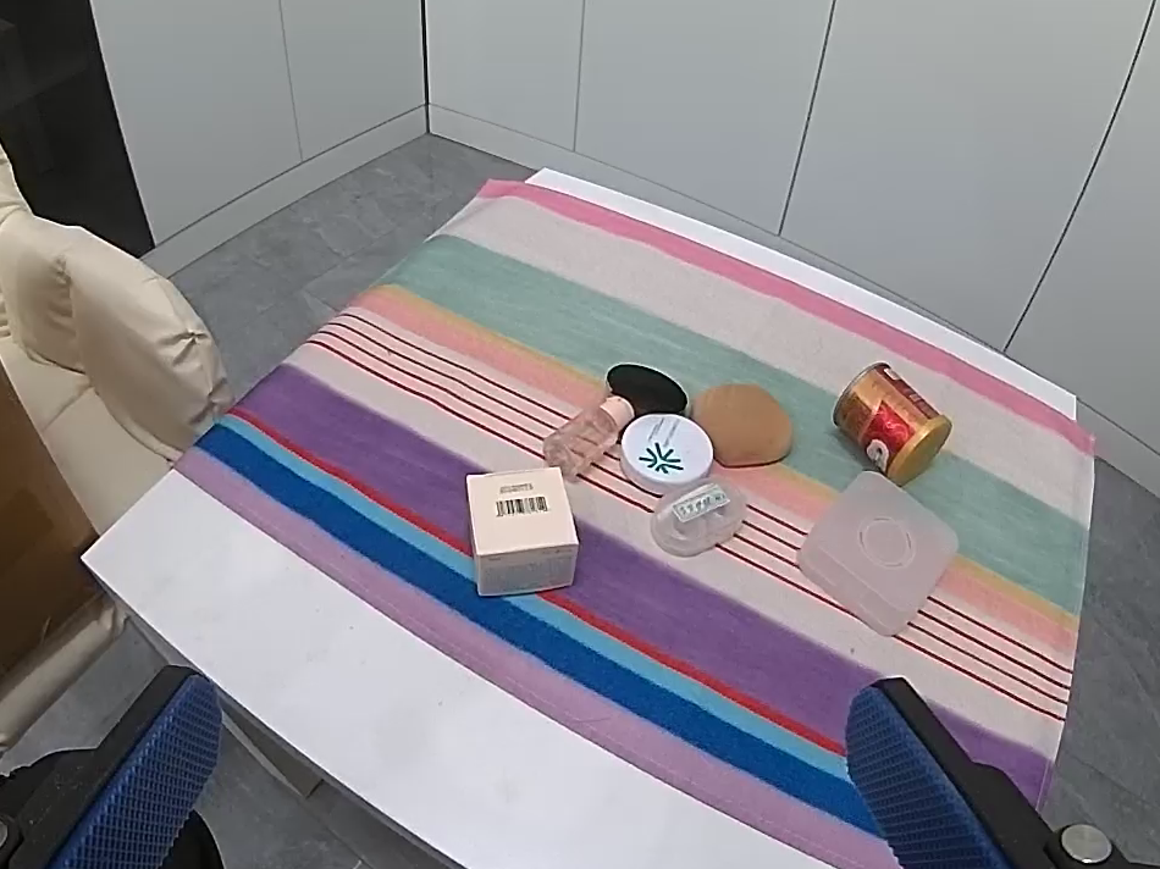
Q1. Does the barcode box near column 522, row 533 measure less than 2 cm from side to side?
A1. No.

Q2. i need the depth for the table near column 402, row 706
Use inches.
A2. 14.3 in.

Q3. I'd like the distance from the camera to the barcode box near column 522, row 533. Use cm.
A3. 37.9 cm.

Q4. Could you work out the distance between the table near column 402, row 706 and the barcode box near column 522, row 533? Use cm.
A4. 10.7 cm.

